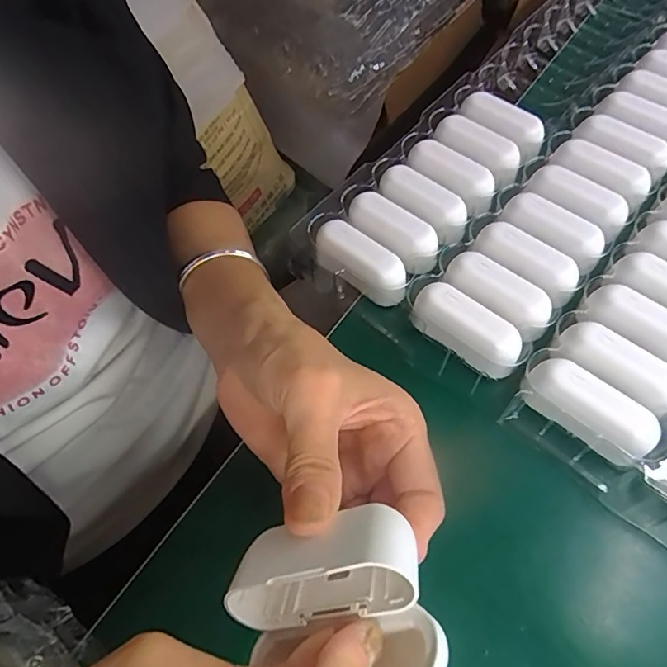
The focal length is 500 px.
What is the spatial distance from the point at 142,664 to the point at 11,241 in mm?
170

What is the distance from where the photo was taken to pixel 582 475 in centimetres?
24.9

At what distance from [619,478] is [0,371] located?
0.30m

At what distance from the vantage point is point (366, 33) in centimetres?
79.7

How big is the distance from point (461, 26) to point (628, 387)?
1237 millimetres

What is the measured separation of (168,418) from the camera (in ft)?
1.15

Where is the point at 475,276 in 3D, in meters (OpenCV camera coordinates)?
(0.080, -0.032, 0.280)

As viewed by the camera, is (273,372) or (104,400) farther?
(104,400)

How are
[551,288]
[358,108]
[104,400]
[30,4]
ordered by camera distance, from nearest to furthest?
[30,4], [551,288], [104,400], [358,108]

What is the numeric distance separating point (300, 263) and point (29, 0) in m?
0.18

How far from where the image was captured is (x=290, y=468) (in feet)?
0.59

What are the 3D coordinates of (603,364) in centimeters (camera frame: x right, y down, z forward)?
(13.5, 1.6, 24.9)

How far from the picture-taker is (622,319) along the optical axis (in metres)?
0.26

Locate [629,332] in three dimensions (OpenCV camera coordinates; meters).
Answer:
(0.155, -0.001, 0.259)

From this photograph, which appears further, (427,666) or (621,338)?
(621,338)

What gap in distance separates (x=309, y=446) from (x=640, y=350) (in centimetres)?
18.3

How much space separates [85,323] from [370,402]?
17.6cm

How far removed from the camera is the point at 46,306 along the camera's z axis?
24.3 cm

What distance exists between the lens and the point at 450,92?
35.7cm

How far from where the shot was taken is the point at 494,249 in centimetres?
29.0

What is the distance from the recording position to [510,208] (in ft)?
1.00

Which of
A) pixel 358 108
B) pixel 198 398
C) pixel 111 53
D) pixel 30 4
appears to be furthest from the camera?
pixel 358 108

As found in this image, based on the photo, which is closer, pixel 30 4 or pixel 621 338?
pixel 30 4
